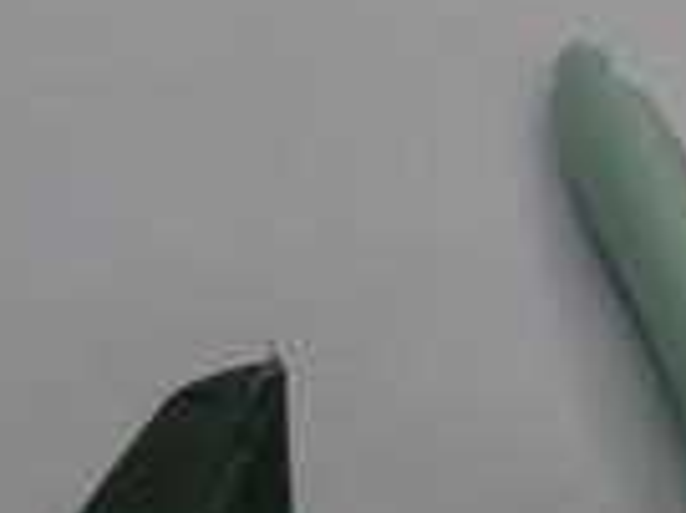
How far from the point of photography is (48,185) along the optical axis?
0.252 metres

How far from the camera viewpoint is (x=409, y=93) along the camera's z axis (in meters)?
0.275

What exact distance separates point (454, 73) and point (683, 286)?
98 millimetres

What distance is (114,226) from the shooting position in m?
0.244

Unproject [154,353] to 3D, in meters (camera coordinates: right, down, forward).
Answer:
(-0.036, 0.019, 0.221)

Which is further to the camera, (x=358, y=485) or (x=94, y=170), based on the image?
(x=94, y=170)

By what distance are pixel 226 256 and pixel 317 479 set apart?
0.058 m

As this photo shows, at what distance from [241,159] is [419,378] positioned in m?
0.072

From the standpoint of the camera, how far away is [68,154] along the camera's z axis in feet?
0.847

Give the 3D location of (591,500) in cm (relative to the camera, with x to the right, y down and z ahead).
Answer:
(4.6, 4.5, 19.9)

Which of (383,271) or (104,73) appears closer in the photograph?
(383,271)

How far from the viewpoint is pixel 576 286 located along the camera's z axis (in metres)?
0.234

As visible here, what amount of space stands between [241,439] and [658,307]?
13.7 cm

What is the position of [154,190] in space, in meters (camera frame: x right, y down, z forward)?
(-0.040, -0.014, 0.251)

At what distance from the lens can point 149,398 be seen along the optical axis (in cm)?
21.3

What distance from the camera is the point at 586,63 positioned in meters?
0.258

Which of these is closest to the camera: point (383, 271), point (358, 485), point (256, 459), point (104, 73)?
point (256, 459)

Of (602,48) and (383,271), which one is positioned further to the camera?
(602,48)

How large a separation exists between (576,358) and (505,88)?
0.275 feet

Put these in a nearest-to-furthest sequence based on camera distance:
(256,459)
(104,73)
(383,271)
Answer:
1. (256,459)
2. (383,271)
3. (104,73)

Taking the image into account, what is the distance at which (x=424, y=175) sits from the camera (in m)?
0.256

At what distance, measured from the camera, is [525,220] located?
9.73 inches

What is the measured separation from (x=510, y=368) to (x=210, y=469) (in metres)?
0.143
